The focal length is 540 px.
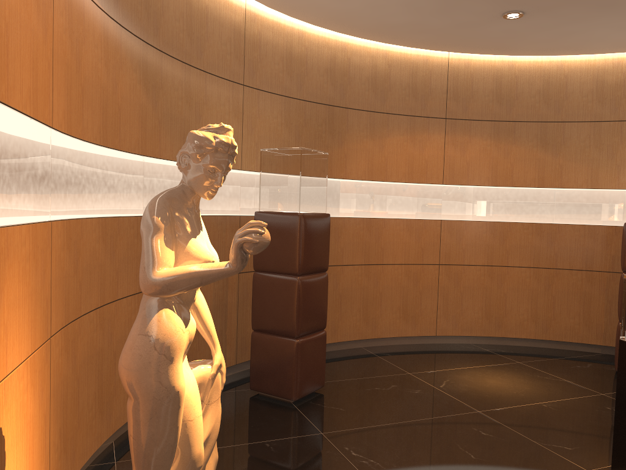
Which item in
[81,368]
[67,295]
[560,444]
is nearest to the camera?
[67,295]

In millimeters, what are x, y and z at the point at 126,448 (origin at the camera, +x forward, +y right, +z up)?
(3401, -1168, -1336)

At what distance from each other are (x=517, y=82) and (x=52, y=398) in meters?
5.68

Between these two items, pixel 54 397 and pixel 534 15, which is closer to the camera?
pixel 54 397

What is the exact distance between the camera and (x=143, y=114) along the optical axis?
3.60m

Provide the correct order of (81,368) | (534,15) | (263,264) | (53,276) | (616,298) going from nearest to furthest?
(53,276) < (81,368) < (263,264) < (534,15) < (616,298)

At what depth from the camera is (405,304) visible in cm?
617

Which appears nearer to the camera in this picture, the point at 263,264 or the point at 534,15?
the point at 263,264

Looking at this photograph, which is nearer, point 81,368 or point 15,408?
point 15,408

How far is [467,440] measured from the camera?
12.1 feet

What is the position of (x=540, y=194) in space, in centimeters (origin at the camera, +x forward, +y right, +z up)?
(621, 261, 47)

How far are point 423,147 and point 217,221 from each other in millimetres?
2712

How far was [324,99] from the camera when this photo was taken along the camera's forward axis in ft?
18.2

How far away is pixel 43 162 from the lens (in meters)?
2.25

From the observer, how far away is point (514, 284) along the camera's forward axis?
20.6 feet

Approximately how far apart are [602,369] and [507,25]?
3531mm

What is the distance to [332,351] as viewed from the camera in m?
5.84

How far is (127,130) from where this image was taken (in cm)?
340

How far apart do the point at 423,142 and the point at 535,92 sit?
1.40m

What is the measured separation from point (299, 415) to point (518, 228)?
361 centimetres

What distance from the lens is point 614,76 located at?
19.5 ft

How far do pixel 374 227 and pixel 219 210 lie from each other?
6.59ft

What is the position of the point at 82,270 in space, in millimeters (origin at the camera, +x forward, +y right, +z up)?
(2842, -1210, -187)
